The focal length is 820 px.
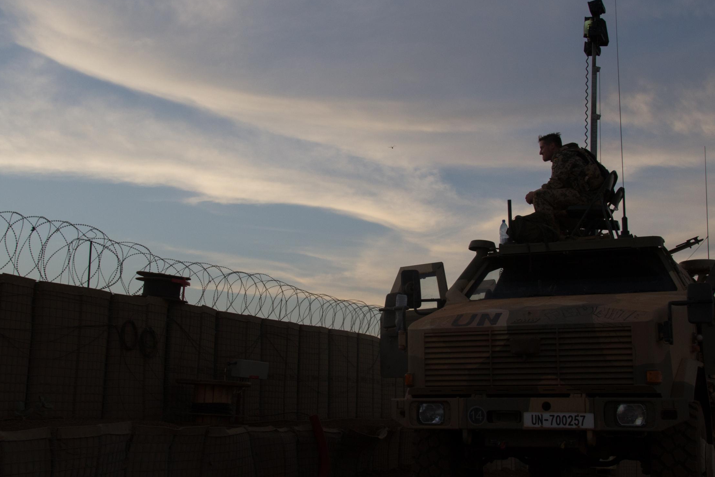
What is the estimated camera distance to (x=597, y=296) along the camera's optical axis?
23.6ft

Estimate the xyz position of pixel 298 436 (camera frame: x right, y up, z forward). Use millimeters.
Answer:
(-738, -2491, 10309)

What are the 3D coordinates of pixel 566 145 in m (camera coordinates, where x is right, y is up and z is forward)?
(2.51, 1.11, 9.91)

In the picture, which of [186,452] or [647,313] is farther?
[186,452]

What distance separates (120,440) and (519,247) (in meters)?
4.07

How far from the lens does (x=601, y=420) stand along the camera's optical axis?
6247 mm

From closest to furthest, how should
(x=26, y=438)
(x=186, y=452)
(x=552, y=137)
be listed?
(x=26, y=438) < (x=186, y=452) < (x=552, y=137)

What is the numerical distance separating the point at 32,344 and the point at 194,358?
2.89 m

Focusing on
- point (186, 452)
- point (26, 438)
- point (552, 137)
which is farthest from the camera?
point (552, 137)

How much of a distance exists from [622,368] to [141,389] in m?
6.30

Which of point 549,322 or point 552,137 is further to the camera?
point 552,137

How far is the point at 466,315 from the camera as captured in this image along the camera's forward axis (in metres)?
6.97

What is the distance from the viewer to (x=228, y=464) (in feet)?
28.2

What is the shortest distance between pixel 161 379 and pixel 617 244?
618 centimetres

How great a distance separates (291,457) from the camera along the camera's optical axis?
1003 cm

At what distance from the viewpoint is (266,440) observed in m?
9.53

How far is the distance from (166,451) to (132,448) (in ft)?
1.48

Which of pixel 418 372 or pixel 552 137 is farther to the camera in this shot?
pixel 552 137

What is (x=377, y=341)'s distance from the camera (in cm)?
1805

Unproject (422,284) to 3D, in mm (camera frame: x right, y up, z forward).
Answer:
(641, -460, 8131)

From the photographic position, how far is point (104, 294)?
977 centimetres

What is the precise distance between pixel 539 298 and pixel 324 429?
4547 mm

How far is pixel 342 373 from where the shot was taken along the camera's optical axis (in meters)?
15.6
